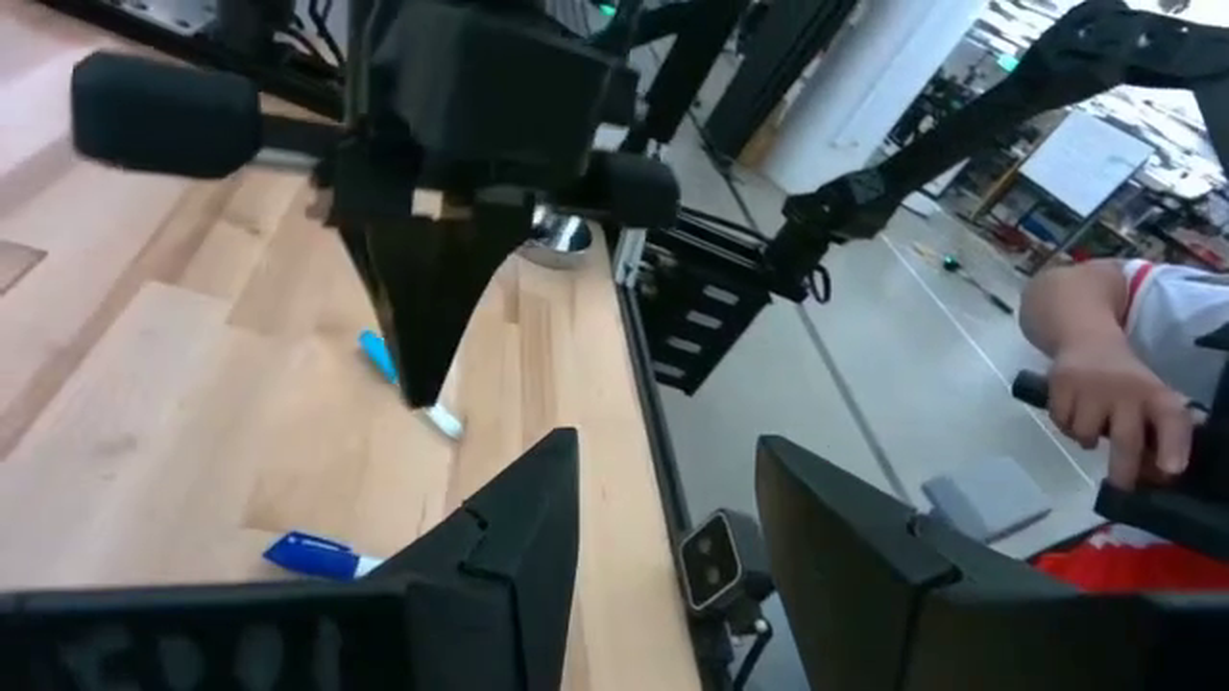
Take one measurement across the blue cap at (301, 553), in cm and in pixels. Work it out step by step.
Physical size ≈ 3.6 cm
Edges: (271, 546), (355, 567)
Size in pixels = √((355 - 271)² + (567 - 546)²) = 87 px
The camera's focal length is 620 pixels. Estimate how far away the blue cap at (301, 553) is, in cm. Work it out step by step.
Distance from the camera = focal length × physical size / size in pixels = 620 × 3.6 / 87 = 25.7 cm
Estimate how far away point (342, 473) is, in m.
0.312
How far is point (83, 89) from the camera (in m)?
0.145
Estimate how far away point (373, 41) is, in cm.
18.0
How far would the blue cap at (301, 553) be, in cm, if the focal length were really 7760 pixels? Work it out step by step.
Distance from the camera = focal length × physical size / size in pixels = 7760 × 3.6 / 87 = 321.1 cm
